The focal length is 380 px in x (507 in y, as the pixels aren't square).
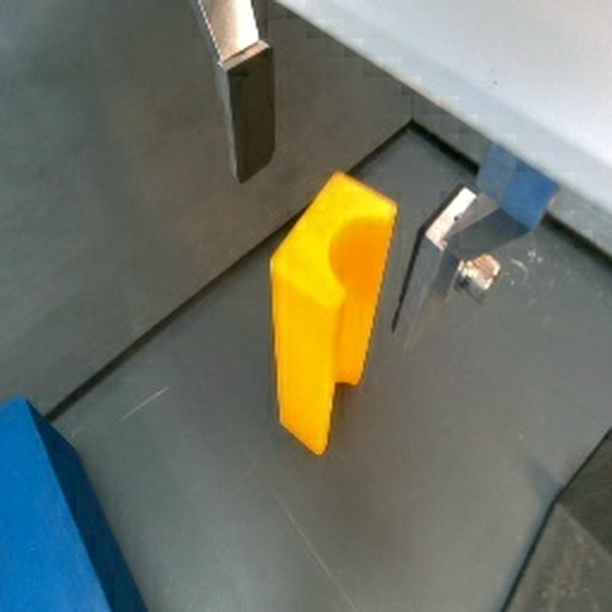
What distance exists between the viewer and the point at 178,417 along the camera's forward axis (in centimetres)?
21.4

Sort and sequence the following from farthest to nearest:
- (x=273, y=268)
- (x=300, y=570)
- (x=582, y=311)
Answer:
(x=582, y=311) → (x=300, y=570) → (x=273, y=268)

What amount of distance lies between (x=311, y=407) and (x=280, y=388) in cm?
1.9

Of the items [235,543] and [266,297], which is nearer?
[235,543]

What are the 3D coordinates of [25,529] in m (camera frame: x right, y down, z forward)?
(-0.103, 0.062, 0.139)

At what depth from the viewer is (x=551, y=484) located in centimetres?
19.7

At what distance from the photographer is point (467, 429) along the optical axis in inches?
8.33

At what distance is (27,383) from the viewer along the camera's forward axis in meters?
0.200

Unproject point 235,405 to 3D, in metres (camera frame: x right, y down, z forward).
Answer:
(-0.037, 0.042, 0.218)

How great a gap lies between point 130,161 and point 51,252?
0.058 meters

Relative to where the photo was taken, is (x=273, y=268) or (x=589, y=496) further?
(x=589, y=496)

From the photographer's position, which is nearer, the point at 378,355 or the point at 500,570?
the point at 500,570

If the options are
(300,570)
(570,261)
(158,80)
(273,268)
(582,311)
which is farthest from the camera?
(570,261)

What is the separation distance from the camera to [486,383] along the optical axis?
0.737 feet

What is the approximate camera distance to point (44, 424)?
0.172 meters

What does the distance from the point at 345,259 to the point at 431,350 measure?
0.108 meters

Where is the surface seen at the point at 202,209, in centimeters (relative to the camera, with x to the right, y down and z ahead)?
(-6.3, -4.8, 24.3)

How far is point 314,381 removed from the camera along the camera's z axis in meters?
0.159

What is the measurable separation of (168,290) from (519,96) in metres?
0.211

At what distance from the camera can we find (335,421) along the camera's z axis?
0.213 m

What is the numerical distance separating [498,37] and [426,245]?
5.0 cm

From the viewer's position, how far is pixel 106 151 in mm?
213

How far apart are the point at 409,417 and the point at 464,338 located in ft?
0.194
